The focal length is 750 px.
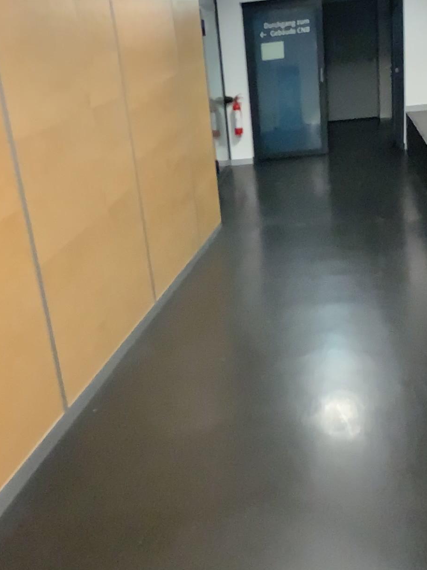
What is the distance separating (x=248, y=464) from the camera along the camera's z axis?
8.99ft

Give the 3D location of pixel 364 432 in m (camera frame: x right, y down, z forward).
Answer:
(0.58, 0.57, 2.89)

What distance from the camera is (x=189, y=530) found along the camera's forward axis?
2347mm

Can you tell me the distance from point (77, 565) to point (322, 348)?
6.35 ft

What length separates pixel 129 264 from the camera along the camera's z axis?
429 centimetres

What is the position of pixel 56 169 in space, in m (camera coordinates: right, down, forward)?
(-0.68, -0.49, 3.24)

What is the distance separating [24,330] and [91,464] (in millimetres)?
568

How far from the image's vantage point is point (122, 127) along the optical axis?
167 inches

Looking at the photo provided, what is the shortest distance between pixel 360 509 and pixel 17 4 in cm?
225

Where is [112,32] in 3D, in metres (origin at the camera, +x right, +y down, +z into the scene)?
(-0.55, -1.37, 4.14)

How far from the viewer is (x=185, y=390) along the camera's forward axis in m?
3.48

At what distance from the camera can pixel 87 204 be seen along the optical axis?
362 centimetres

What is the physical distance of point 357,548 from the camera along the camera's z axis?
7.15 ft

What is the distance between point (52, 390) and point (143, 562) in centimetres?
109

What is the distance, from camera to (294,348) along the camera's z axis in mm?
3855

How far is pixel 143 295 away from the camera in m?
4.59

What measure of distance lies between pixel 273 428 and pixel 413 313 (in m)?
1.57
